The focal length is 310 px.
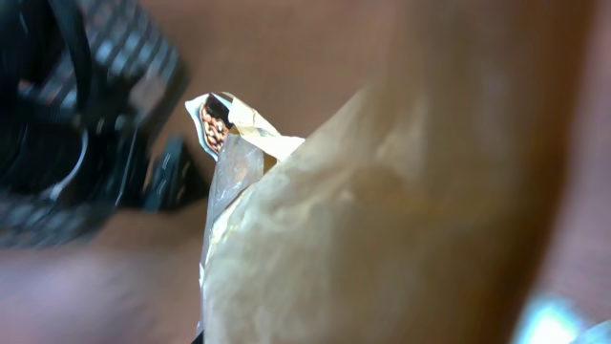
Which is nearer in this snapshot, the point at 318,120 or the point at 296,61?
the point at 318,120

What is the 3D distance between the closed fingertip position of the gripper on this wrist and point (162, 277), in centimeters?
38.0

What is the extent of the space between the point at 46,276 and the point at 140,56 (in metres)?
0.373

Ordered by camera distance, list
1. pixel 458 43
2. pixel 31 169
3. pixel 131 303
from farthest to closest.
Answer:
pixel 131 303 → pixel 458 43 → pixel 31 169

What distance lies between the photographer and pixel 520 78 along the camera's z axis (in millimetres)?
327

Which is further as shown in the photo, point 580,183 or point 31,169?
point 580,183

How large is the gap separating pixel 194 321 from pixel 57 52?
314mm

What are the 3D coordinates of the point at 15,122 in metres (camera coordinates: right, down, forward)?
(-0.171, -0.029, 0.183)

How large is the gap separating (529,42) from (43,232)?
2.086 feet

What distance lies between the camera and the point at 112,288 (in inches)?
16.91

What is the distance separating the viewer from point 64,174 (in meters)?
0.212

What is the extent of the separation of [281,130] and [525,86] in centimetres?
28.7

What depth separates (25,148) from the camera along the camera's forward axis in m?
0.190

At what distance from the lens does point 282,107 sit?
441mm

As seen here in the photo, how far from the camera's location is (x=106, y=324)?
0.411 m

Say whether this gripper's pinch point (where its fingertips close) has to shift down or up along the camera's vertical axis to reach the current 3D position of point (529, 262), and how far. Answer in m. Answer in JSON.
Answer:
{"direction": "down", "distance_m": 0.048}

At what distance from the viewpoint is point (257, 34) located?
20.19 inches

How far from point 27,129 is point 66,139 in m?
0.022

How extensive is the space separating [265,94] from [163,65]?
0.154 m

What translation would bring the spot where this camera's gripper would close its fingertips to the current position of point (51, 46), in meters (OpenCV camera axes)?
(-0.152, -0.110, 0.090)

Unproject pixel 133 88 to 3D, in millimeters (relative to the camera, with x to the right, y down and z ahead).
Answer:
(-147, -71, 267)

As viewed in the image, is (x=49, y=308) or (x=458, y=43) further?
(x=49, y=308)

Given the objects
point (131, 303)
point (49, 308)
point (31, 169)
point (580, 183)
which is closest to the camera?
point (31, 169)

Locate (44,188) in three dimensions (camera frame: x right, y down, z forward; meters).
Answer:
(-0.178, 0.012, 0.212)

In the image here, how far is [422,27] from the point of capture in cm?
39.3

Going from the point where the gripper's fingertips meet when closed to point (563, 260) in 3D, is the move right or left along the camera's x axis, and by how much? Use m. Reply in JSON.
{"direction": "right", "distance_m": 0.233}

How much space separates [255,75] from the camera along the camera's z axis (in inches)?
18.92
